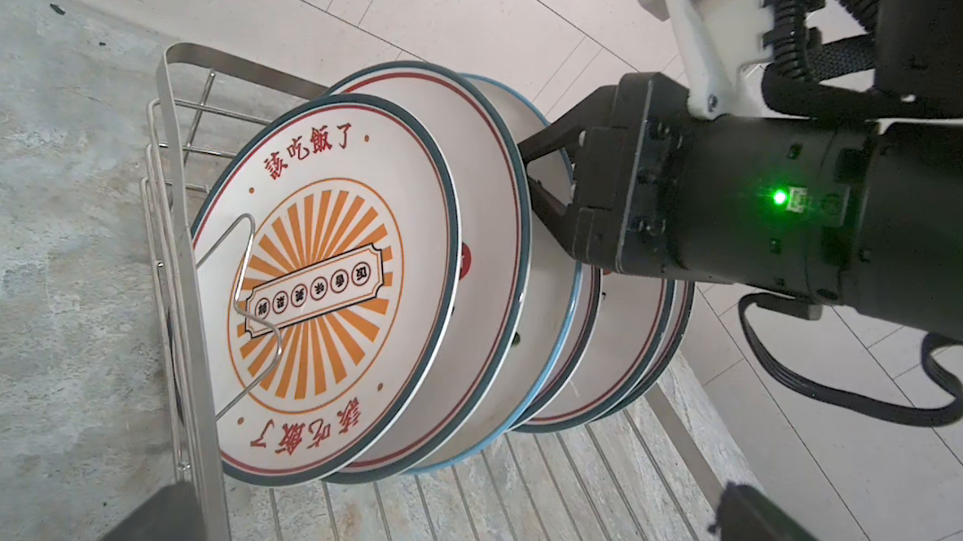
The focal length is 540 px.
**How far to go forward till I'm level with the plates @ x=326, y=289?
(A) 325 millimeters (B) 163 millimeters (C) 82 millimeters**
(B)

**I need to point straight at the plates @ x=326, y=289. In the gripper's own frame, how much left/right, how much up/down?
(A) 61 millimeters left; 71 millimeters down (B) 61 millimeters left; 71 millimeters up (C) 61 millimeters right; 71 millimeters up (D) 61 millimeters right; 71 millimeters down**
(A)

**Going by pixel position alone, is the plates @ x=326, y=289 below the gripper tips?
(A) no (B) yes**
(A)

